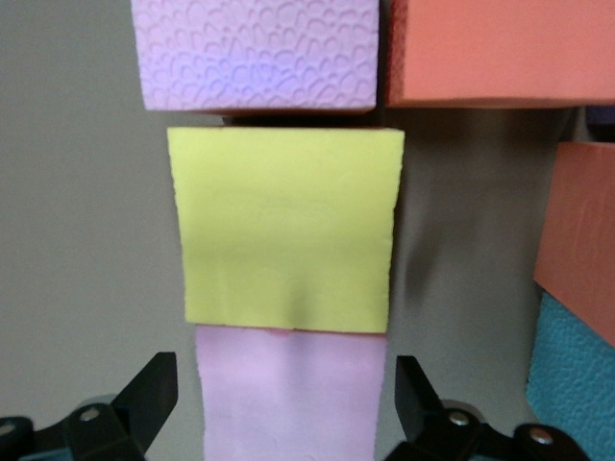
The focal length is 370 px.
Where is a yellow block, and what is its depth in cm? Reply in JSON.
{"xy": [287, 230], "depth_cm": 10.4}
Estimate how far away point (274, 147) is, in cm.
9.8
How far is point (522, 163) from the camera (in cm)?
14.9
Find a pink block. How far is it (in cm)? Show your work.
Location: (288, 394)
Endpoints: (202, 393), (380, 393)
Size in the image = 380 - 202 = 178 px
Actual size ≈ 5.9 cm
Distance = focal length × actual size / size in the image = 370 × 5.9 / 178 = 12.3 cm
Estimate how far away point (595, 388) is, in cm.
13.0
